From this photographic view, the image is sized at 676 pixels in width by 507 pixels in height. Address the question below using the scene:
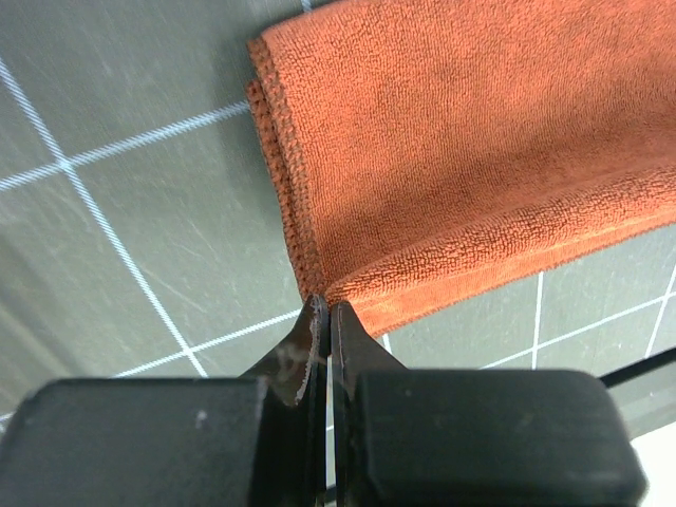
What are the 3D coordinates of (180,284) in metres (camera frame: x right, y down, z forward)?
(-0.075, 0.014, 0.195)

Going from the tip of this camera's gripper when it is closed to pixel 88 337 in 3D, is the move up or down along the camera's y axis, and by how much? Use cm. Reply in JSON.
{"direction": "down", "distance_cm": 2.1}

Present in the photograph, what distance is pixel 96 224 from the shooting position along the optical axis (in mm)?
170

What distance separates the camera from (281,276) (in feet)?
0.681

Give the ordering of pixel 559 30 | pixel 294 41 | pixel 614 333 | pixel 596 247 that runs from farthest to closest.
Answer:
1. pixel 614 333
2. pixel 596 247
3. pixel 559 30
4. pixel 294 41

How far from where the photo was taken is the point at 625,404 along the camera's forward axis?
37.3 centimetres

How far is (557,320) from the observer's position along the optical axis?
0.286 meters

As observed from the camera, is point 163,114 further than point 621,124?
No

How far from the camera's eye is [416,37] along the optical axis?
5.92 inches

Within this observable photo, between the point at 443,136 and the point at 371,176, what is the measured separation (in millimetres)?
34

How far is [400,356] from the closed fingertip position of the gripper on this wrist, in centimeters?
13.0

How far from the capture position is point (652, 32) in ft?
0.555

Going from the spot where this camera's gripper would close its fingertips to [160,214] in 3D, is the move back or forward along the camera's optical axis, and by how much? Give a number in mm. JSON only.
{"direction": "forward", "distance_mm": 26}

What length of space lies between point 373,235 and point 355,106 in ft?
0.162

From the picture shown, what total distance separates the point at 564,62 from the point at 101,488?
20.2 centimetres

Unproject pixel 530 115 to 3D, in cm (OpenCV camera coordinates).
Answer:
(8.1, -5.9, 17.4)

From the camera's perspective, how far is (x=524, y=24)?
0.157 metres

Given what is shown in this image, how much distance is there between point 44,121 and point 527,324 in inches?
11.18

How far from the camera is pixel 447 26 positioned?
0.496 ft

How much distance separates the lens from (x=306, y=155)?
156mm

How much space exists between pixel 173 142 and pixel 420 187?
10.0 centimetres

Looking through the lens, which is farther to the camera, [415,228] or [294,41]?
[415,228]

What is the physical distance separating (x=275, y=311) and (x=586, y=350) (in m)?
0.248

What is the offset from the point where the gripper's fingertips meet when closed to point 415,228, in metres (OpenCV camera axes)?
(0.034, -0.029, 0.015)

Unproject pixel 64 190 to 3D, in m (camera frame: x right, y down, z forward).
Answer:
(-0.107, -0.025, 0.160)

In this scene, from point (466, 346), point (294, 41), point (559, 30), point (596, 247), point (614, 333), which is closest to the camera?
point (294, 41)
